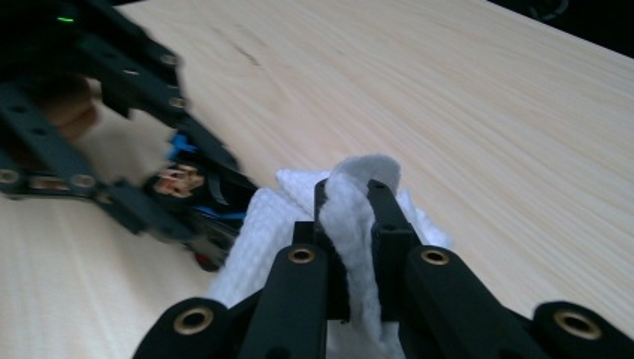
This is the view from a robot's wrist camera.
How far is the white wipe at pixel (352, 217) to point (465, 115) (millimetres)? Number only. 231
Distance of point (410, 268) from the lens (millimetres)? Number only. 66
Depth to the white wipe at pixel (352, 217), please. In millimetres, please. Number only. 78
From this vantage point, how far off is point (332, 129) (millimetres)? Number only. 252
